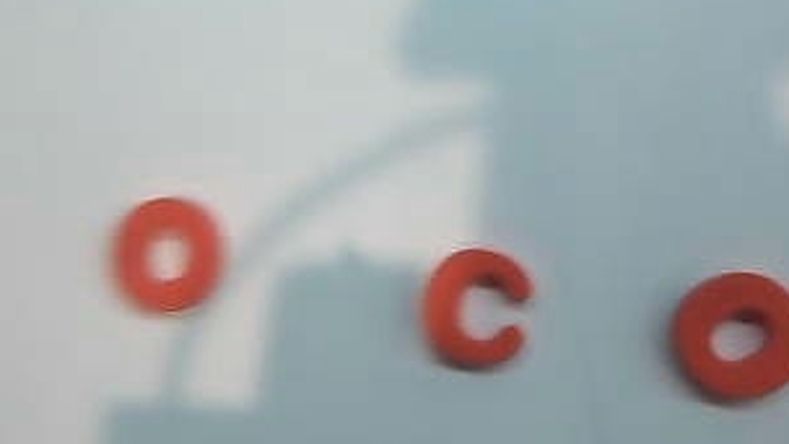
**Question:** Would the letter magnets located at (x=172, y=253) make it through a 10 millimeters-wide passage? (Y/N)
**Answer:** N

